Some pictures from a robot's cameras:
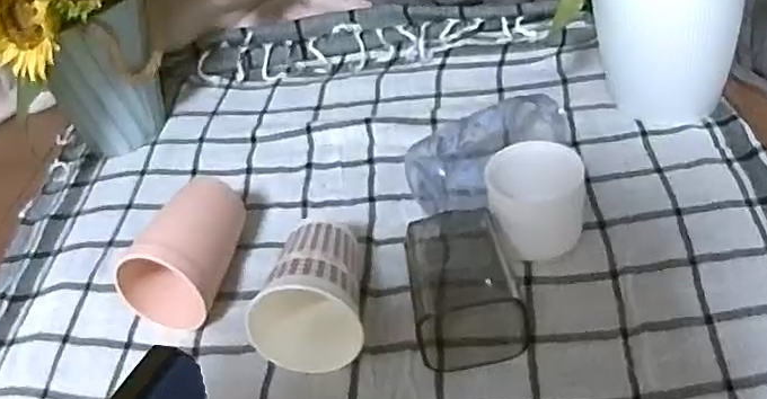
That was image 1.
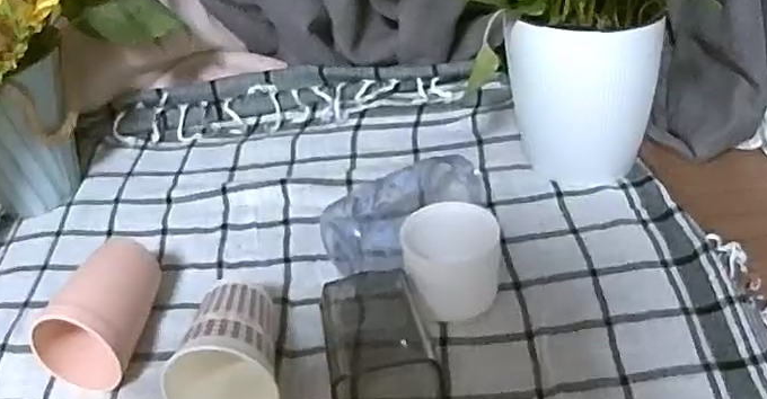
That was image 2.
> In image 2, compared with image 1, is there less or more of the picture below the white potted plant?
less
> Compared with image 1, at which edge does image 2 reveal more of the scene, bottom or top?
top
